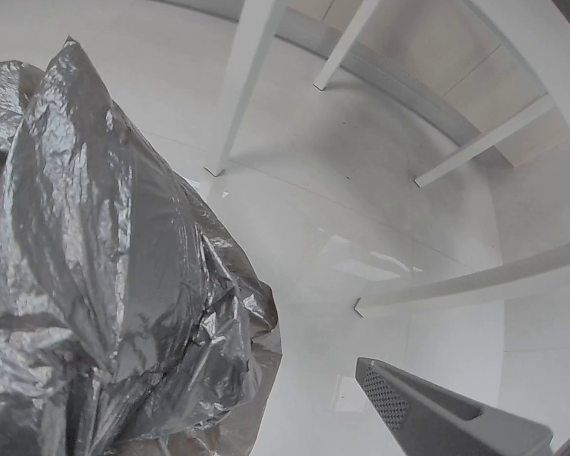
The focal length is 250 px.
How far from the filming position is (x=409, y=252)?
50.8 centimetres

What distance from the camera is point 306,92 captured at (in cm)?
54.5

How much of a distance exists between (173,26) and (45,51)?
0.995ft

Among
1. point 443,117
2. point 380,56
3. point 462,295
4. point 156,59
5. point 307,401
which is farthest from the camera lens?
point 443,117

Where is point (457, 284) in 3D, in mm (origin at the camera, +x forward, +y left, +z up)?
(257, -196, -60)

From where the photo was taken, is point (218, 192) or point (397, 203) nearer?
point (218, 192)

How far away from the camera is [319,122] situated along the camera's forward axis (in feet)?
1.712

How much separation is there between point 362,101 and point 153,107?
511mm

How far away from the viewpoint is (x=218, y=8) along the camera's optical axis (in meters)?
0.529

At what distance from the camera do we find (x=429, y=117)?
732 millimetres

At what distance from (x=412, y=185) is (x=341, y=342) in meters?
0.408

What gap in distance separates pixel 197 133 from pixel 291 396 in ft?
1.444

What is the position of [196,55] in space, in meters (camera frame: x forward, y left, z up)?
(0.461, 0.175, 0.377)

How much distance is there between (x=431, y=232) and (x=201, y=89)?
1.910 feet

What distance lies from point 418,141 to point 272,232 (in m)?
0.552

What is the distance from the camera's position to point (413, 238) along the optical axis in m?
0.527

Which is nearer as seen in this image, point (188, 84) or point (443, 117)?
point (188, 84)

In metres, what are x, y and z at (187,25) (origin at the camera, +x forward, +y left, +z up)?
(0.490, 0.214, 0.506)

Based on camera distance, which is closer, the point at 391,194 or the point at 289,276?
the point at 289,276

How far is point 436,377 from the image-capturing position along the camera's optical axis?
0.450 m

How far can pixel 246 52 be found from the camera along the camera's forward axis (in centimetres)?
20.0

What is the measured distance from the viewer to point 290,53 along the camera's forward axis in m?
0.586

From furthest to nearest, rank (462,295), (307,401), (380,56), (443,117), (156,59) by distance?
(443,117), (380,56), (156,59), (307,401), (462,295)
